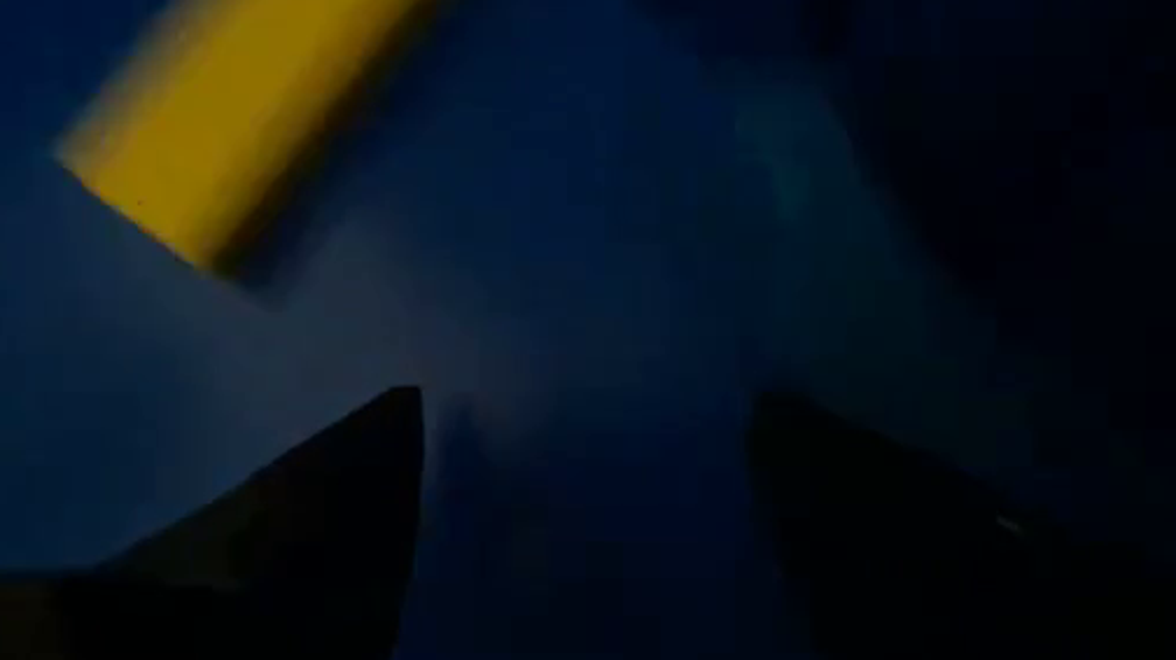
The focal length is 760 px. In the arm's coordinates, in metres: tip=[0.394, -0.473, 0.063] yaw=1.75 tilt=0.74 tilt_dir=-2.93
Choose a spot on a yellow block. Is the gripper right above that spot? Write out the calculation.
Yellow block: at (197, 129)
Spot straight below the gripper: (586, 432)
Gap right in the image: about -0.066 m
Gap up in the image: about 0.051 m
Image right, in the arm's axes = (cos(yaw), sin(yaw)) = (cos(1.75), sin(1.75)) = (-0.178, 0.984)
Image up, in the arm's axes = (-sin(yaw), cos(yaw)) = (-0.984, -0.178)
Move = gap right * image right + gap up * image up = -0.066 * (-0.178, 0.984) + 0.051 * (-0.984, -0.178) = (-0.038, -0.074) m
New position = tip + move = (0.394, -0.473) + (-0.038, -0.074) = (0.356, -0.547) m
Length of the move = sqrt((-0.038)^2 + (-0.074)^2) = 0.083 m
Lined up (within 0.02 m)? 0.083 >= 0.02, so no
